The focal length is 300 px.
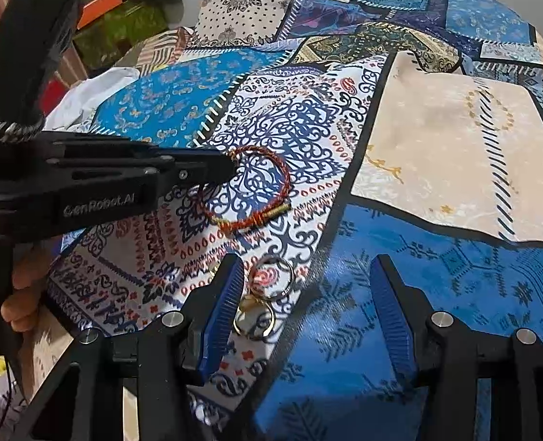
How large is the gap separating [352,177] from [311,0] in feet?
1.81

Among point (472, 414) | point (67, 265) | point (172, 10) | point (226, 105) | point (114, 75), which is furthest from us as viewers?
point (172, 10)

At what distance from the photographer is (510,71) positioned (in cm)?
31.5

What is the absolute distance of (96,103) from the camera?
73.9 centimetres

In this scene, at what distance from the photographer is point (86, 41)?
4.060ft

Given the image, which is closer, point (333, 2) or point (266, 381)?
point (266, 381)

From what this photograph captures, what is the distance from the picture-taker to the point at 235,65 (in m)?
0.39

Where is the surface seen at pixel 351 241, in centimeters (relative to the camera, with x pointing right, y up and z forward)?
(3.9, -1.1, 14.4)

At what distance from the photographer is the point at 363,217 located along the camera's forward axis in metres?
0.15

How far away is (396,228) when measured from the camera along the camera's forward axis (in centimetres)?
14.6

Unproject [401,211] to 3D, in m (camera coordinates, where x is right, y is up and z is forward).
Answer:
(0.071, 0.004, 0.153)

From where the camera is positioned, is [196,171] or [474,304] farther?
[196,171]

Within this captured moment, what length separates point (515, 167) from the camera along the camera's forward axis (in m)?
0.16

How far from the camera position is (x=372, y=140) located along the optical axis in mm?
194

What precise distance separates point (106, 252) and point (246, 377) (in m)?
0.13

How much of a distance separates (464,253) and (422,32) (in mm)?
407

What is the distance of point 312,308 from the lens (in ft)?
0.42

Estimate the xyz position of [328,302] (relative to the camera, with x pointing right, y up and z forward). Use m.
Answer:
(0.025, -0.037, 0.129)

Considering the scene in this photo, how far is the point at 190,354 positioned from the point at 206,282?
8.0cm

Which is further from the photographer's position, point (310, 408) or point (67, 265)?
point (67, 265)

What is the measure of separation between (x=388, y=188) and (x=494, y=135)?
0.13 m

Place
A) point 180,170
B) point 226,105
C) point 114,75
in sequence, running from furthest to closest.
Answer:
point 114,75
point 226,105
point 180,170

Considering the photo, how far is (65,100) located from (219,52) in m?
0.64
